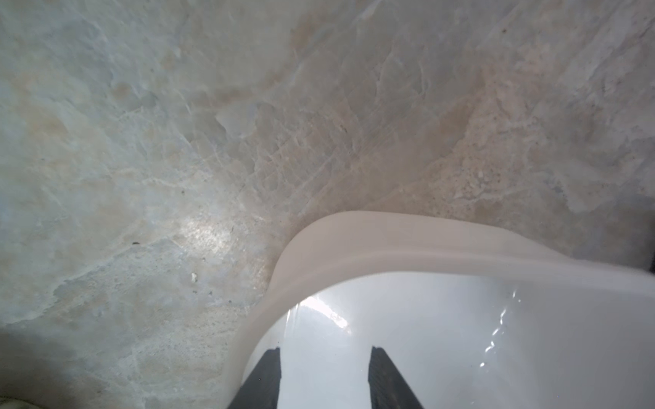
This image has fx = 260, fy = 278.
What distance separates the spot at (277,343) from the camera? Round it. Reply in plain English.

Judging by eye, the spot at (277,343) is 15 cm from the camera.

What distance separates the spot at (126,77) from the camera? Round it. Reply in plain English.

Judging by eye, the spot at (126,77) is 10 cm from the camera.

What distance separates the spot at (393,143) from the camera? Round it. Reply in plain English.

Judging by eye, the spot at (393,143) is 12 cm from the camera.

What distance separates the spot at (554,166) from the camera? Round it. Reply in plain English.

Judging by eye, the spot at (554,166) is 13 cm from the camera.

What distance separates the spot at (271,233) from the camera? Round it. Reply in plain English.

Judging by eye, the spot at (271,233) is 13 cm from the camera.

